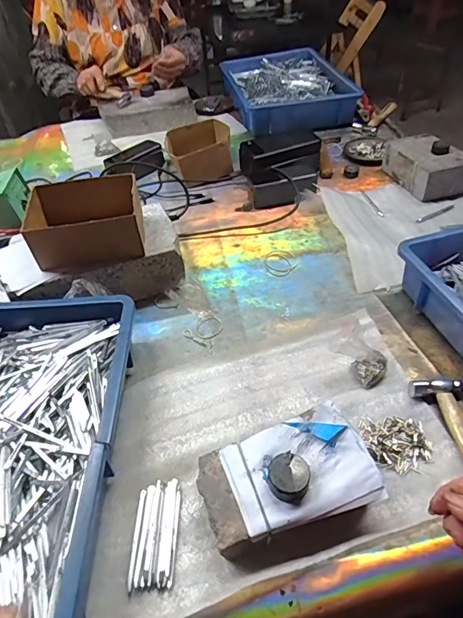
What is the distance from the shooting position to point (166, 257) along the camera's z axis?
0.613 meters

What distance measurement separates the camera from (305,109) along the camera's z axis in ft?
3.137

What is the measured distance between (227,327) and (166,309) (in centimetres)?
10.2

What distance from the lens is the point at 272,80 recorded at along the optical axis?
1146 millimetres

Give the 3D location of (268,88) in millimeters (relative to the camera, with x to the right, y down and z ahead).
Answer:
(98, -584, 1116)

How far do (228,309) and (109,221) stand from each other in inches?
8.18

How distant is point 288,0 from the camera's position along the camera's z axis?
78.72 inches

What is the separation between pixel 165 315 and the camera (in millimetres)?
624

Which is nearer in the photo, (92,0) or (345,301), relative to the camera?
(345,301)

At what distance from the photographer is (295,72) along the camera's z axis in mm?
1145

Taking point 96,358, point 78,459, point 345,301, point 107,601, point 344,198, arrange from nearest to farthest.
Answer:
point 107,601
point 78,459
point 96,358
point 345,301
point 344,198

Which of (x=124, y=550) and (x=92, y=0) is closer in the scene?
(x=124, y=550)

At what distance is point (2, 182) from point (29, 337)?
0.310 m

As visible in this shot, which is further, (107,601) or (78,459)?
(78,459)

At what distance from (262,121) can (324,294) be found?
1.799ft

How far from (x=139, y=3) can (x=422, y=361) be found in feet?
3.945

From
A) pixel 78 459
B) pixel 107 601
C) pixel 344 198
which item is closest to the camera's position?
pixel 107 601

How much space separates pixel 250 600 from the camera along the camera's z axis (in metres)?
0.372

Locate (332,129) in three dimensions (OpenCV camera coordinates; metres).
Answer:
(0.238, -0.423, 0.989)

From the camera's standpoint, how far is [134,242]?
58.0 cm

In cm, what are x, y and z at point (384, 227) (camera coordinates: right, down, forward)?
(26.1, -13.8, 71.5)

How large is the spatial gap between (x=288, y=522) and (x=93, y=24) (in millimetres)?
1312

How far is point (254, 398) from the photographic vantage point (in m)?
0.504
